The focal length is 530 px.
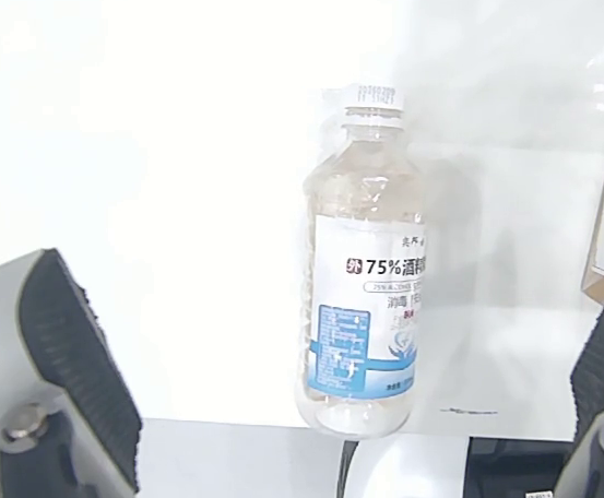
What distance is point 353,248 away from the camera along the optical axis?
247 millimetres

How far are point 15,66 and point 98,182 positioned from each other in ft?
0.25

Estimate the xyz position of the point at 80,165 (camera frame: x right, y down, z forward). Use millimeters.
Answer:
(-128, -48, 310)

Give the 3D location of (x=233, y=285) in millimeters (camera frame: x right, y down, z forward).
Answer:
(-41, 22, 320)

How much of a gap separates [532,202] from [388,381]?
13.8cm

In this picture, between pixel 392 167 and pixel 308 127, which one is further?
pixel 308 127

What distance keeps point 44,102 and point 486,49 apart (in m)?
0.25

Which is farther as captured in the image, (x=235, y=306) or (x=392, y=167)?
(x=235, y=306)

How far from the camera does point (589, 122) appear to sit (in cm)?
28.6

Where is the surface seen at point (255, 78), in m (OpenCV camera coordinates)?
(-0.026, -0.094, 0.294)

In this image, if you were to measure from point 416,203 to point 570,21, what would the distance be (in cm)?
13.8

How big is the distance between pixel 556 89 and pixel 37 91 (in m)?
0.29

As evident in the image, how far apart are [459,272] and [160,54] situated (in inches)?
8.34

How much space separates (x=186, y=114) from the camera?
0.30 metres

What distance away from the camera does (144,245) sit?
1.042 ft

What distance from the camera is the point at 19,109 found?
0.30m

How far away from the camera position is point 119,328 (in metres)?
0.33

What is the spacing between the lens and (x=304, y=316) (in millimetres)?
315

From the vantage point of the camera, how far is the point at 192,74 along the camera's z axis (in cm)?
29.5

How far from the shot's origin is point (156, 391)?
338 mm
